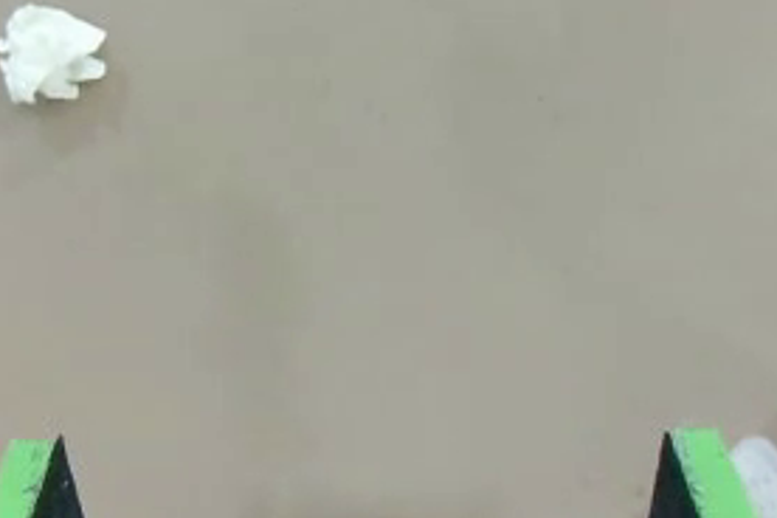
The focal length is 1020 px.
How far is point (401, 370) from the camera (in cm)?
47.7
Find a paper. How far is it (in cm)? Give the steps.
Pixel: (52, 46)
Edges: (50, 9), (50, 97)
Apparent size = 97 − 9 = 88 px
Physical size ≈ 4.5 cm
Distance = focal length × physical size ÷ apparent size = 1020 × 4.5 ÷ 88 = 52.2 cm
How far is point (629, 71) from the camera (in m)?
0.537
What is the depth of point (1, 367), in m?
0.469
